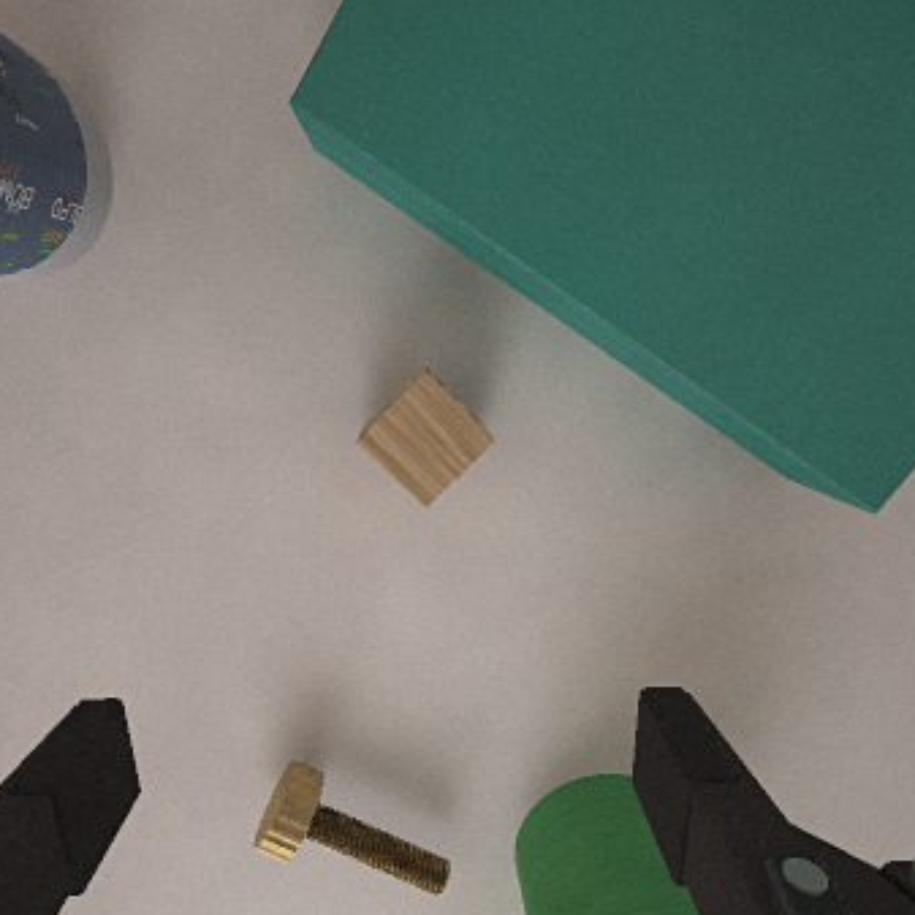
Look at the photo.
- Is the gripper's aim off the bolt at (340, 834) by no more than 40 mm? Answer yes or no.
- no
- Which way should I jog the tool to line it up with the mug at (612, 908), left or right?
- right
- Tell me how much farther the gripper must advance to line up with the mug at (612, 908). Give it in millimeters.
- 41 mm
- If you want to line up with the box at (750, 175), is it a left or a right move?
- right
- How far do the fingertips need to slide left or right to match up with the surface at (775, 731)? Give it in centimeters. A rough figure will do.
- 13 cm right
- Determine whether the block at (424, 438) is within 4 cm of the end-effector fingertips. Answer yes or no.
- no
